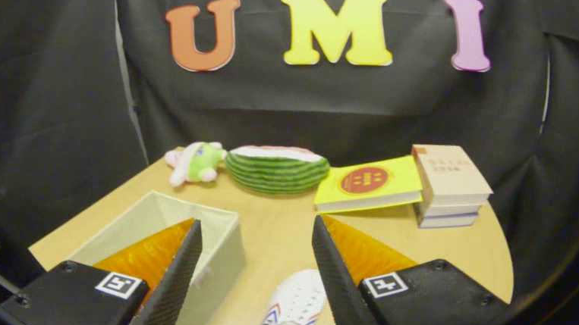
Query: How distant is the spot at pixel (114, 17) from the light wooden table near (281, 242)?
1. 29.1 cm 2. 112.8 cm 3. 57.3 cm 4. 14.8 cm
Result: 2
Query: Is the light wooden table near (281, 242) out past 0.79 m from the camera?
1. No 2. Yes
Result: 1
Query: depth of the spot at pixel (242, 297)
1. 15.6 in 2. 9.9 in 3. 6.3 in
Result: 1
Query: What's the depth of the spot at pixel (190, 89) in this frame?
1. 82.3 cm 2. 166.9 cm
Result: 1
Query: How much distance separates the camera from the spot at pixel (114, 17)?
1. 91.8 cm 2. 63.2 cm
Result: 2
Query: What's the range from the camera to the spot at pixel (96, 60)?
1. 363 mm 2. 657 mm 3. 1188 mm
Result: 2
